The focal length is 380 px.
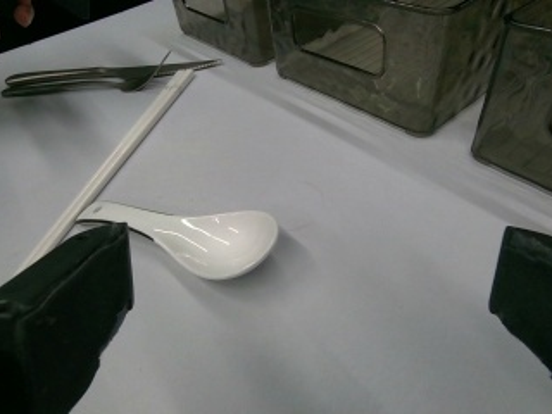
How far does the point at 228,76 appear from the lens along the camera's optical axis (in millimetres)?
335

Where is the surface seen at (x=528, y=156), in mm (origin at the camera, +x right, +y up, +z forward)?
(129, 26, 191)

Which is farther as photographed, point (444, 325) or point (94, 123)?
point (94, 123)

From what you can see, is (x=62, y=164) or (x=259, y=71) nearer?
(x=62, y=164)

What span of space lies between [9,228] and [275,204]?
17.2 centimetres

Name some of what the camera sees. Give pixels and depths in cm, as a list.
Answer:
- knife [106,71]: 37.0 cm

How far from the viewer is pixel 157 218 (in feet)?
0.664

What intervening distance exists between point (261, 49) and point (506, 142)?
0.707 feet

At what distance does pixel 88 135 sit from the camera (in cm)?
30.2

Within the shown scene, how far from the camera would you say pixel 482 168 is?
20.9 cm

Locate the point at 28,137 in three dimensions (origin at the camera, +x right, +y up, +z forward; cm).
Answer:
(-21.1, 6.0, 31.5)

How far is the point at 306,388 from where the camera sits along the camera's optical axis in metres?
0.143

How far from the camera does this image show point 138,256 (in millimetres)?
203

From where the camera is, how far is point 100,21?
0.502 meters

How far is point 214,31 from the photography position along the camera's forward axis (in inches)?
14.21

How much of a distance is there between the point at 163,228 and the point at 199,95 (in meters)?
0.162

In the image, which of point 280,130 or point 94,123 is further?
point 94,123

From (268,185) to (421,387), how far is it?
13.3 centimetres
